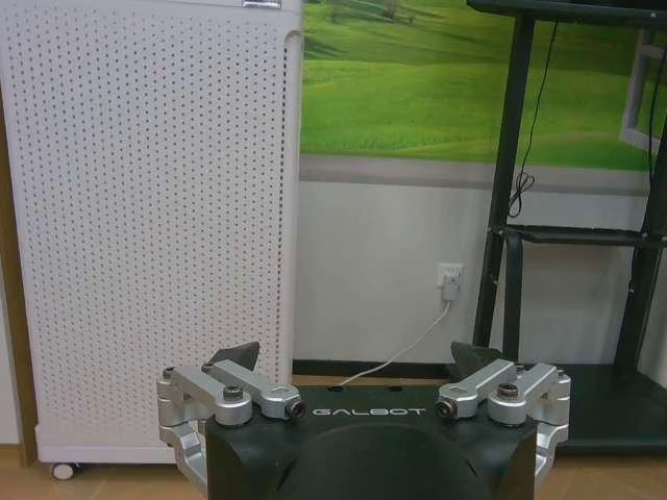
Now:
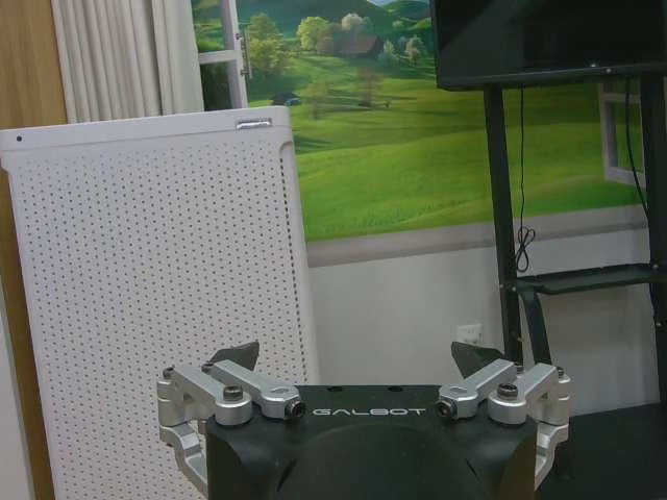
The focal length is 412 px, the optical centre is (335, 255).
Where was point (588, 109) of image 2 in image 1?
[620, 60]
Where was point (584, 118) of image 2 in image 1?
[613, 69]
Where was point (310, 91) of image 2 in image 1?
out of view
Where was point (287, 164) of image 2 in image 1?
[291, 55]
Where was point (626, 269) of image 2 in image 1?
[615, 232]
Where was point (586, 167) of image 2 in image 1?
[602, 123]
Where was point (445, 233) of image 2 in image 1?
[445, 168]
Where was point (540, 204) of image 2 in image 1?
[546, 154]
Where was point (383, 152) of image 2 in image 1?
[397, 72]
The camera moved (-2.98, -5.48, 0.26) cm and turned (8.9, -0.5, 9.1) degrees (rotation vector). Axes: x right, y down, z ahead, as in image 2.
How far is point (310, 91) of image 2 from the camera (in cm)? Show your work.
In image 1: out of view, so can't triangulate
Depth by eye ≈ 130.3 cm
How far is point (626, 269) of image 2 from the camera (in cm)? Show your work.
In image 1: (615, 232)
Lens distortion: small
Without the rotation = (615, 232) rotated by (-8.9, 0.5, -9.1) degrees = (617, 251)
Parallax in y = 251 - 269 = -18 px
Pixels from centre = 251 - 255 = -4 px
Depth = (focal length · move down - pixels from centre · move ahead) / parallax = (412 · (-5.48) - (-4) · 0.26) / (-18) = (-2257.76 - (-1.04)) / (-18) = -2256.72 / (-18) = 125.4 cm
